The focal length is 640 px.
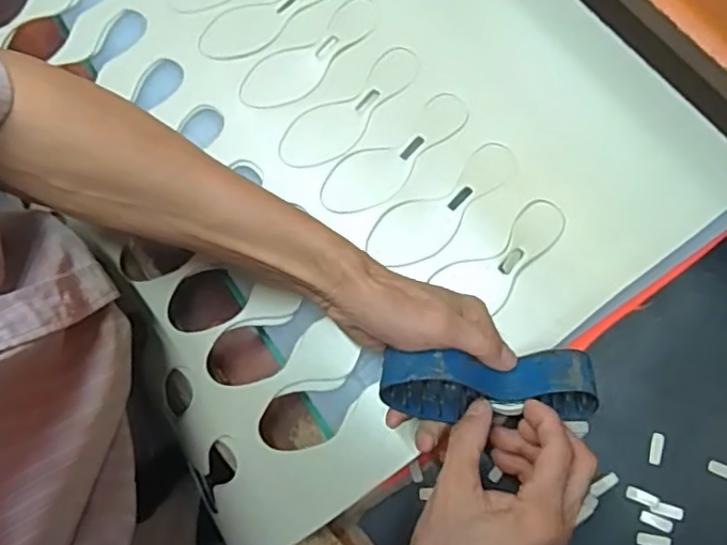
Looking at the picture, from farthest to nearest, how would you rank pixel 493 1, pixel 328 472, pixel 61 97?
pixel 493 1
pixel 328 472
pixel 61 97

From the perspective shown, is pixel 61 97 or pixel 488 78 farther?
pixel 488 78

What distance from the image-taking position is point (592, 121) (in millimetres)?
479

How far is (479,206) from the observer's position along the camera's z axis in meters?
0.48

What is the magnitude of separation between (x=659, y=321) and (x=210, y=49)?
0.43m

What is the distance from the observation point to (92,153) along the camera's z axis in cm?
37.5

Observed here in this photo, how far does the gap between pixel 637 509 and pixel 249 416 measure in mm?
296

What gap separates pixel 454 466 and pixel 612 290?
178mm

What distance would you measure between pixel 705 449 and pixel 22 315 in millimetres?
461

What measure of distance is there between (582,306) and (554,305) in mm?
19

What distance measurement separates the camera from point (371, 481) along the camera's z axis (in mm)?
445

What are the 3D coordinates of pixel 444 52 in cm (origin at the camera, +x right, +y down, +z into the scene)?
(6.5, -17.6, 50.9)

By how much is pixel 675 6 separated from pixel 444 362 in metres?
0.27

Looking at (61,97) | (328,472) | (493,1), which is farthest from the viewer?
(493,1)

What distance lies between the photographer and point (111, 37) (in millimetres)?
560

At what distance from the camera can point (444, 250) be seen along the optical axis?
1.556 feet

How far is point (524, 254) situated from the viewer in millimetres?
467

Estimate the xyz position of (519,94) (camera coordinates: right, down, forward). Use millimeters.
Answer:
(122, -139, 494)

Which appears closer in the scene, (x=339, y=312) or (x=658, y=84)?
(x=339, y=312)

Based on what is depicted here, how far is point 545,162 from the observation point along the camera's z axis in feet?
1.58

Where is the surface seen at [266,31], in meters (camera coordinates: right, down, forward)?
(-0.080, -0.201, 0.536)

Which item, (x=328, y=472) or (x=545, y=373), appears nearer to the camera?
(x=545, y=373)

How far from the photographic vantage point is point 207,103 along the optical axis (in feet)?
1.74
